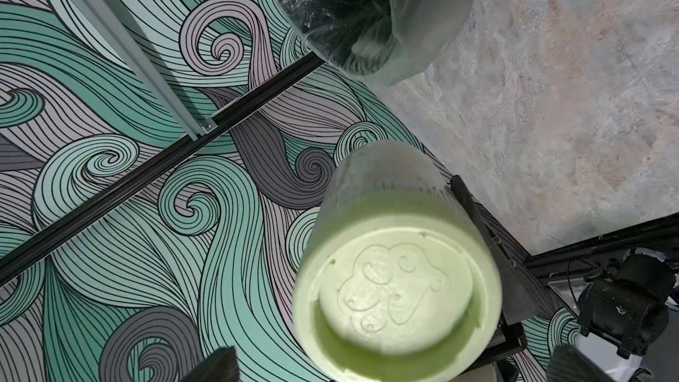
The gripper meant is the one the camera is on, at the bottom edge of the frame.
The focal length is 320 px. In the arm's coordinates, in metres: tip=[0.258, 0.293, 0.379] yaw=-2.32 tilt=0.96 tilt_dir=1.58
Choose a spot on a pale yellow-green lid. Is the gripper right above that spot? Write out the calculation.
Pale yellow-green lid: at (399, 285)
Where the gripper would land: (479, 260)
Gap right in the picture: about -0.015 m
Gap up in the picture: about -0.014 m
Picture right, in the arm's axes = (cos(yaw), sin(yaw)) = (cos(-2.32), sin(-2.32)) = (-0.681, -0.732)
Picture up, in the arm's axes = (-sin(yaw), cos(yaw)) = (0.732, -0.681)
Move = gap right * picture right + gap up * picture up = -0.015 * (-0.681, -0.732) + (-0.014) * (0.732, -0.681) = (0.000, 0.021) m
New position = tip + move = (0.258, 0.293) + (0.000, 0.021) = (0.258, 0.314) m
Length of the move = sqrt(0.000^2 + 0.021^2) = 0.021 m
Lined up (within 0.02 m)? 0.021 >= 0.02, so no
